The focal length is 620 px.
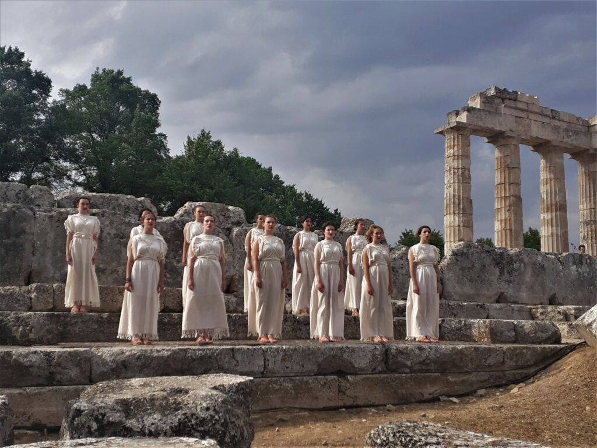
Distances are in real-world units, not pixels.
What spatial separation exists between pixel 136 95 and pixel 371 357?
34816 mm

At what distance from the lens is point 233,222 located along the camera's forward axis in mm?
12008

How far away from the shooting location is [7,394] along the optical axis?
5762 mm

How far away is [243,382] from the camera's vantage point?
4.84 m

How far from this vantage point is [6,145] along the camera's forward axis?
29500mm

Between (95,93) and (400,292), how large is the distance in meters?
30.3

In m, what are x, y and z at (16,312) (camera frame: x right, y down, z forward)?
(-3.40, 1.06, 7.48)

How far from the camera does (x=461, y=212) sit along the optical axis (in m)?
21.8

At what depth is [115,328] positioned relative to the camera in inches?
348

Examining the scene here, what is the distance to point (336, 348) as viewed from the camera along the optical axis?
287 inches

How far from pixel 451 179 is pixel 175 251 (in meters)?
13.6

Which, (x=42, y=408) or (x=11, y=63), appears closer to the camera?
(x=42, y=408)

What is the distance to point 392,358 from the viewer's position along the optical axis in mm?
7691

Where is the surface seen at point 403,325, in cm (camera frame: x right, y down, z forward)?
(183, 178, 1086)

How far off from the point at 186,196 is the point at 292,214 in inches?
390

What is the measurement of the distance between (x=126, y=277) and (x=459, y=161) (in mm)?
16056

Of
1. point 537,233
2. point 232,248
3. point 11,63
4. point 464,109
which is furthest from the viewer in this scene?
point 537,233

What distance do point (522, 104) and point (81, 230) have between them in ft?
59.1

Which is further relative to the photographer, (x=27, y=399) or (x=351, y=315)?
(x=351, y=315)

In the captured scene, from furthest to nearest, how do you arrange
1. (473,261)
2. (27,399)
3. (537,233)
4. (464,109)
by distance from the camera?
(537,233) > (464,109) > (473,261) > (27,399)

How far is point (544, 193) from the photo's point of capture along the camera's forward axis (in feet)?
80.1

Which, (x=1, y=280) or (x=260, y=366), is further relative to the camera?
(x=1, y=280)

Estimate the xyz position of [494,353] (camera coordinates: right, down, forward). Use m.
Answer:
(2.65, 1.76, 8.41)
